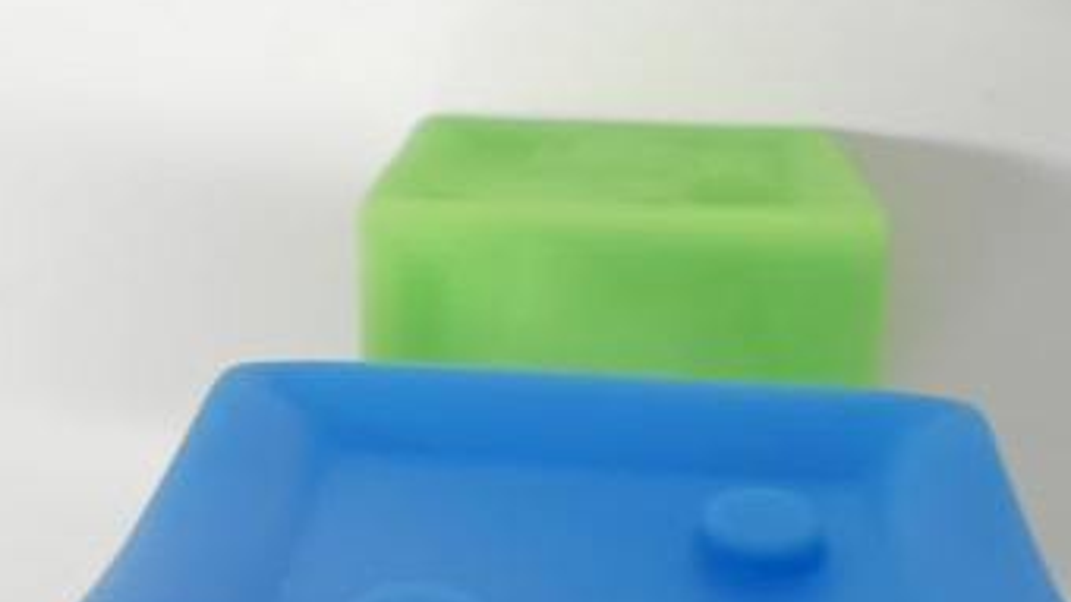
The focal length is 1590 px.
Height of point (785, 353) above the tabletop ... 5.0 centimetres
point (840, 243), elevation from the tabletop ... 5.0 centimetres
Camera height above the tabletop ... 20.7 centimetres
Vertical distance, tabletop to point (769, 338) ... 5.0 centimetres
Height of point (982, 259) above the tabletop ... 0.0 centimetres
